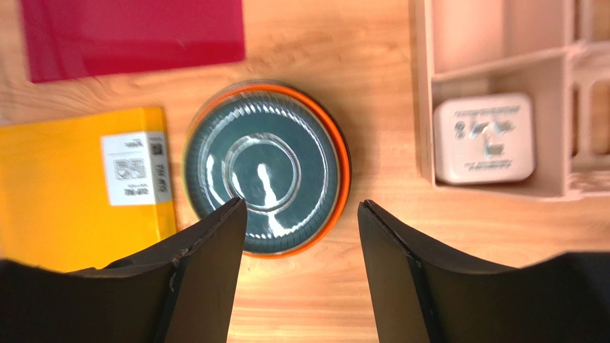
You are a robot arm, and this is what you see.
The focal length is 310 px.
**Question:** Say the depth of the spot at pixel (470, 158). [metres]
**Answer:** 0.203

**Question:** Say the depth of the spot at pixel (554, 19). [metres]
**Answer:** 0.174

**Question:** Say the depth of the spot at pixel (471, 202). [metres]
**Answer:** 0.265

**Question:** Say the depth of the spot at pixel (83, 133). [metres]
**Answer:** 0.320

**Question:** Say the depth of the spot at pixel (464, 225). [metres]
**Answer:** 0.268

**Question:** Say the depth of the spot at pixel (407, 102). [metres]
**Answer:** 0.266

